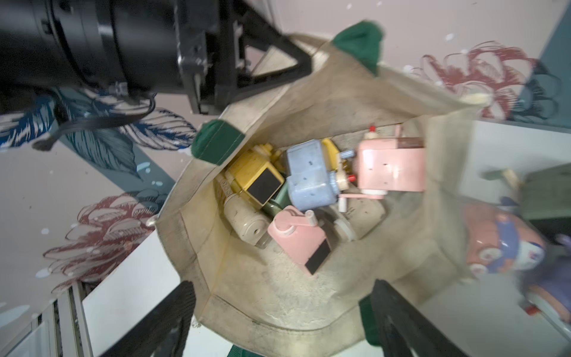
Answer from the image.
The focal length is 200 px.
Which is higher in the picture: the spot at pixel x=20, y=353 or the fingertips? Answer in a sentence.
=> In the picture, the fingertips appear higher than the spot at pixel x=20, y=353.
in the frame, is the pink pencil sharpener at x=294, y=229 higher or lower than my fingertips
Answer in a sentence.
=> The pink pencil sharpener at x=294, y=229 is higher in the frame.
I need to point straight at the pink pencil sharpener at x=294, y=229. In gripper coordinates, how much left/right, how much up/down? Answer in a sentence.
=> It's 1.3 cm right and 9.8 cm down in the gripper's frame.
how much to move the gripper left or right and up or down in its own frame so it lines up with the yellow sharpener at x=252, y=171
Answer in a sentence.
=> In the end effector's frame, pointing the fingers straight at the yellow sharpener at x=252, y=171 calls for a shift of 4.5 cm left and 3.1 cm down.
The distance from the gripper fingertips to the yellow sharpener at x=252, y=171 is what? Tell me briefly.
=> 19.6 cm, roughly.
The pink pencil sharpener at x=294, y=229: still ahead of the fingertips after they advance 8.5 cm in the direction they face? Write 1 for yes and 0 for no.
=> 1
